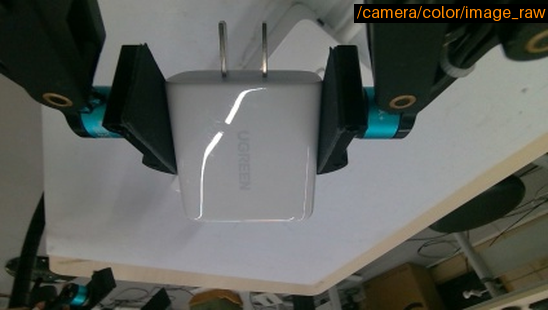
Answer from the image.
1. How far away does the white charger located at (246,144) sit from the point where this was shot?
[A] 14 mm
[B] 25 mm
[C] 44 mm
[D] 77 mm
D
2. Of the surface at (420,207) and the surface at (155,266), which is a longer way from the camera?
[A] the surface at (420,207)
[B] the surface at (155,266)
B
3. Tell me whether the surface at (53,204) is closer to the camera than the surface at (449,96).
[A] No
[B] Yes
A
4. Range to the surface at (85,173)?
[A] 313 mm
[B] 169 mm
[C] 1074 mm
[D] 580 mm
A
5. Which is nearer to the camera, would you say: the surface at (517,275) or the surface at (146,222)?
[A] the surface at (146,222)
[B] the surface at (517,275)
A
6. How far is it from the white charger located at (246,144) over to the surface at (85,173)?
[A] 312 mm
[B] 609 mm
A
